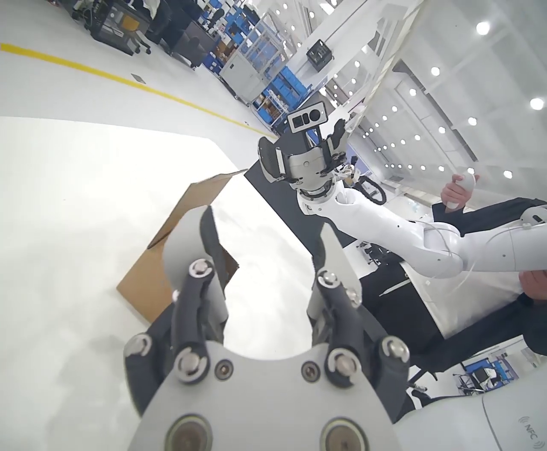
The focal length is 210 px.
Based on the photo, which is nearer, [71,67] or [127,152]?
[127,152]

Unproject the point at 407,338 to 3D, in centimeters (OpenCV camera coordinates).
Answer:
(46.2, 36.0, 64.3)

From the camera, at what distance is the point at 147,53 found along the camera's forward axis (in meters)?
2.657

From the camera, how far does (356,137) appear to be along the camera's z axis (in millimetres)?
6724

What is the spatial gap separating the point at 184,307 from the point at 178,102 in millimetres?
3038

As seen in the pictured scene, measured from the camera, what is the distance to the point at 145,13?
211.4 cm

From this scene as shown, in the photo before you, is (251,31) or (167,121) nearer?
(167,121)

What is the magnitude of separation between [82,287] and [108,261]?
1.55 inches

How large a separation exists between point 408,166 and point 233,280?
25.199ft

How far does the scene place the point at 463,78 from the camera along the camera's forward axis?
3.843 metres

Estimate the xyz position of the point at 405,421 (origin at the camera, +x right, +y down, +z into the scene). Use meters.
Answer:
(0.227, 0.316, 0.302)

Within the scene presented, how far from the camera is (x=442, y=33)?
3601 millimetres

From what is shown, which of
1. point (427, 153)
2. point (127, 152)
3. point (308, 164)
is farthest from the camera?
point (427, 153)

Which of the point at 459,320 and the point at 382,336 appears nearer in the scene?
the point at 382,336

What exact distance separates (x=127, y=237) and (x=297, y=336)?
0.336 meters

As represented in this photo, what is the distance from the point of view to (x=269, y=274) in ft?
1.475

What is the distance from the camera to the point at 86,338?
0.175 metres

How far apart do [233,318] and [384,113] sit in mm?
7847

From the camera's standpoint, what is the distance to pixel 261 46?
16.541 ft

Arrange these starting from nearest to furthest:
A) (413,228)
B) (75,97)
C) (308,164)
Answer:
(308,164)
(413,228)
(75,97)

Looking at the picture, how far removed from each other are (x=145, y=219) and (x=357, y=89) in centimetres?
816.0

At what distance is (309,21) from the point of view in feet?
18.347

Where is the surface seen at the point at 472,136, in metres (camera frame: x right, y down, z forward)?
(4.877, -2.170, 4.459)
